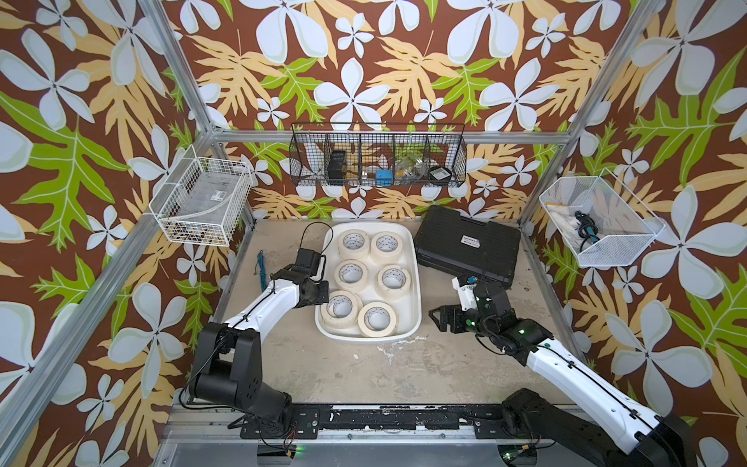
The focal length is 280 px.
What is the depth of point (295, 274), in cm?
65.8
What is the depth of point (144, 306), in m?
0.674
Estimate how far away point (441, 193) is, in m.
1.174
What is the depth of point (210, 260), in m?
0.979
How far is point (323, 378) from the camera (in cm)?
83.2
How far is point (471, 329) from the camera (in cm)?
68.8
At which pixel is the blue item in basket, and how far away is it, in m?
(384, 177), 0.969 m
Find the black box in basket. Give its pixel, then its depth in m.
(336, 160), 1.018 m
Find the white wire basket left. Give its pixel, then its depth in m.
(211, 198), 0.796 m
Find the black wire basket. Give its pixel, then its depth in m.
(332, 160), 1.015 m
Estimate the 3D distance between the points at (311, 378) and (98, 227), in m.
0.616
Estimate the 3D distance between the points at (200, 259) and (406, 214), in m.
0.803
